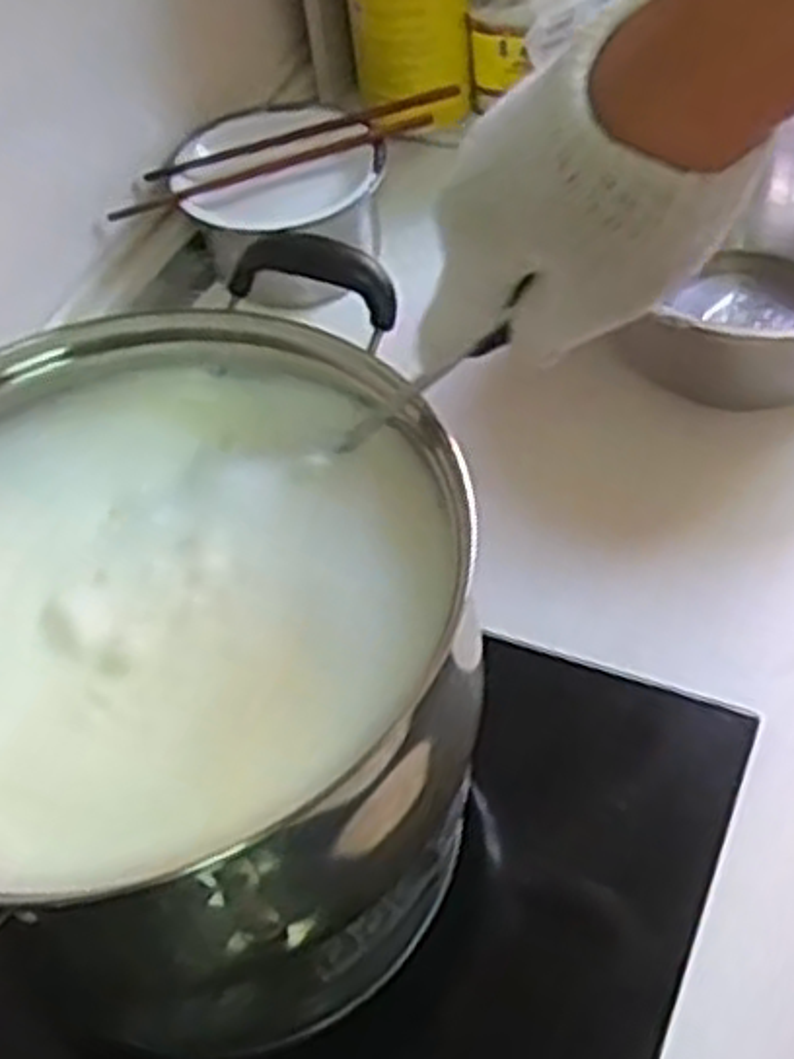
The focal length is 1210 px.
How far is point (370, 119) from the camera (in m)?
0.87
